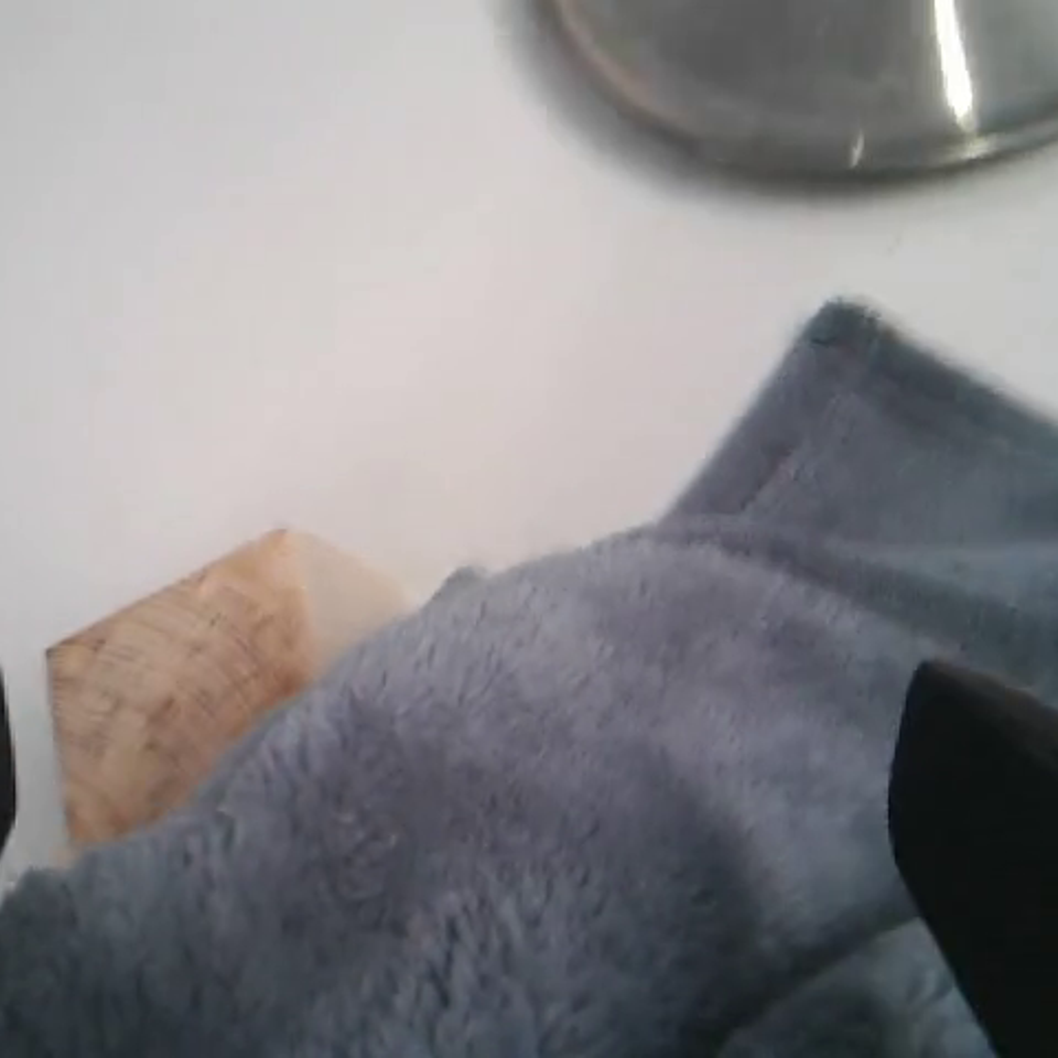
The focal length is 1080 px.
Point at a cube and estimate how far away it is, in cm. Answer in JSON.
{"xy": [168, 673], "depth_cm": 28.6}
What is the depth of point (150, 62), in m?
0.469
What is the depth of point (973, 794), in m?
0.105
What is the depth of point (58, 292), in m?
0.452
